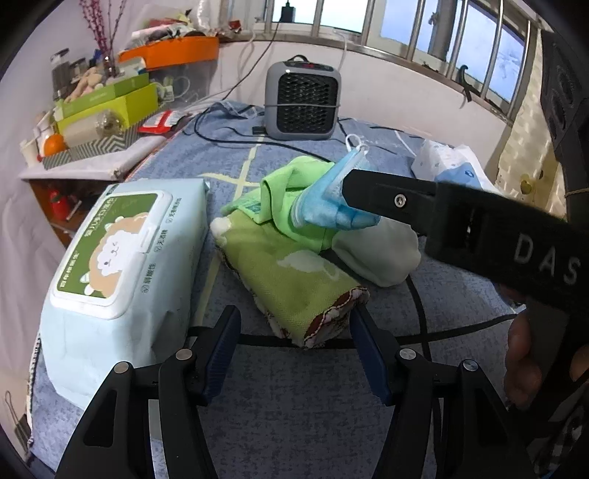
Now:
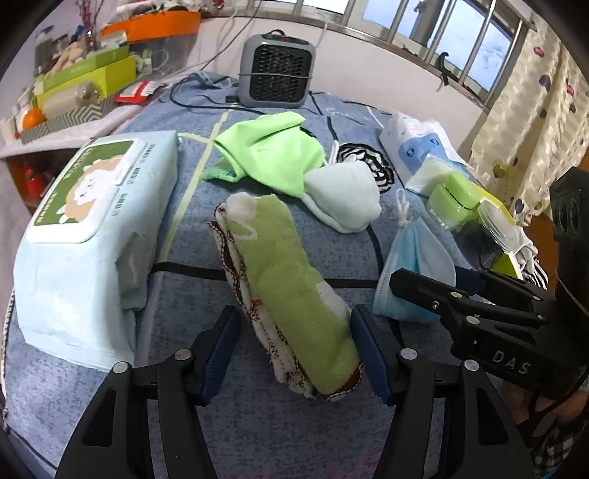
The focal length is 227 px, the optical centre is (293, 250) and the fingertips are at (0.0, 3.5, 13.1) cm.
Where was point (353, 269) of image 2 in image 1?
[392, 326]
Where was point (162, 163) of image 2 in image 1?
[191, 222]
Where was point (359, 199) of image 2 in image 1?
[397, 250]
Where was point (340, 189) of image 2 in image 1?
[377, 241]
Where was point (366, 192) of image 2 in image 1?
[403, 242]
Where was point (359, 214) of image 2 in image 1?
[398, 265]
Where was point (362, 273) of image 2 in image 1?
[401, 329]
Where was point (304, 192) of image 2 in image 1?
[341, 247]
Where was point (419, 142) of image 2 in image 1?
[454, 173]
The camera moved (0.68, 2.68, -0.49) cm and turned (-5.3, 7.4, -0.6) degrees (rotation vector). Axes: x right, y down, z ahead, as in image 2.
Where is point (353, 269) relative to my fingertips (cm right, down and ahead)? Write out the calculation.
In image 1: (392, 326)
Lens distortion: too large to triangulate
Depth ≈ 15.8 cm
Right of the camera = (x - centre x) · depth / focal length = (353 - 293) · 15.8 / 227 = 4.2 cm
Down from the camera = (y - centre y) · depth / focal length = (269 - 250) · 15.8 / 227 = 1.3 cm
From the fingertips = (right, down, depth) - fingertips = (4.2, 1.3, 15.8) - (0.0, 3.5, 13.1) = (4.2, -2.2, 2.7) cm
Would the fingertips close on that exact spot? no
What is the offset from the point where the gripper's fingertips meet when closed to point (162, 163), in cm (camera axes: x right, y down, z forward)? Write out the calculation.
In image 1: (191, 222)
Lens distortion: too large to triangulate
Depth ≈ 12.1 cm
Right of the camera ≈ -8.4 cm
Down from the camera ≈ -5.6 cm
From the fingertips = (right, down, depth) - fingertips = (-8.4, -5.6, 12.1) - (0.0, 3.5, 13.1) = (-8.4, -9.1, -1.0) cm
Would the fingertips close on that exact spot? no
